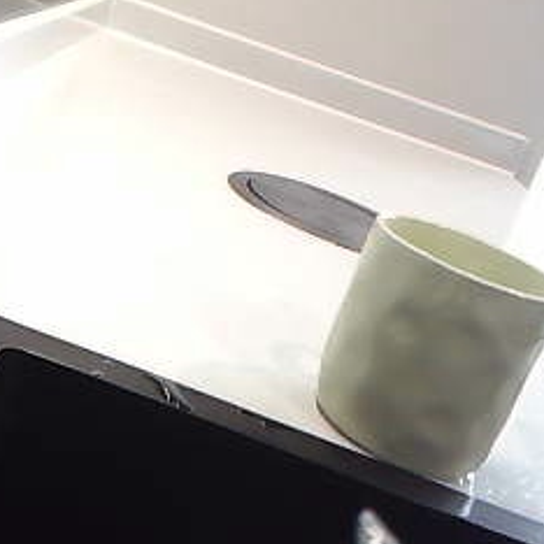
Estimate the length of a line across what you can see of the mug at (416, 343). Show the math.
Physical size ~ 8.5 cm
Edge pixels: (339, 309), (519, 389)
Apparent size = sqrt((519 - 339)**2 + (389 - 309)**2) = 197 px
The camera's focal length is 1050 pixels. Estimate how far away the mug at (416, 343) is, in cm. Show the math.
Depth = focal length * physical size / apparent size = 1050 * 8.5 / 197 = 45.3 cm
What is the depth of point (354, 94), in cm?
132.6
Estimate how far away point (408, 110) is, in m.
1.328
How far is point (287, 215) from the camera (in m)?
0.806
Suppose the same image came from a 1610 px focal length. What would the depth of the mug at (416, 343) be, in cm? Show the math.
Depth = focal length * physical size / apparent size = 1610 * 8.5 / 197 = 69.5 cm
